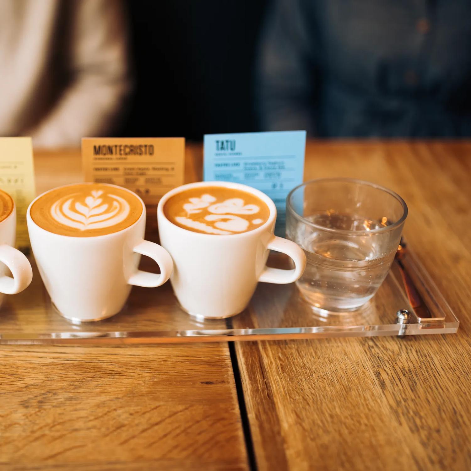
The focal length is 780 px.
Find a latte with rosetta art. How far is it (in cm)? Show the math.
Location: (86, 209)
Opposite edges: (30, 212), (141, 208)
Span in pixels = √((141 - 30)² + (212 - 208)²) = 111 px
Physical span ≈ 6.3 cm
Depth = focal length × physical span / span in pixels = 780 × 6.3 / 111 = 44.3 cm
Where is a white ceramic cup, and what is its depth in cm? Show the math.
Location: (223, 260)
Opposite edges: (174, 260), (305, 260)
Span in pixels = 305 - 174 = 131 px
Physical span ≈ 7.3 cm
Depth = focal length × physical span / span in pixels = 780 × 7.3 / 131 = 43.5 cm
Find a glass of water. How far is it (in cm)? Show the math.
Location: (343, 239)
Opposite edges: (338, 311), (348, 178)
Span in pixels = √((348 - 338)² + (311 - 178)²) = 133 px
Physical span ≈ 7.9 cm
Depth = focal length × physical span / span in pixels = 780 × 7.9 / 133 = 46.3 cm
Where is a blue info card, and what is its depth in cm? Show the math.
Location: (258, 163)
Opposite edges: (205, 148), (302, 175)
Span in pixels = √((302 - 205)² + (175 - 148)²) = 101 px
Physical span ≈ 6.3 cm
Depth = focal length × physical span / span in pixels = 780 × 6.3 / 101 = 48.7 cm
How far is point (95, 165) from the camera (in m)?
0.47
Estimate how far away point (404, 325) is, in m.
0.45
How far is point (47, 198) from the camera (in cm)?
44.8
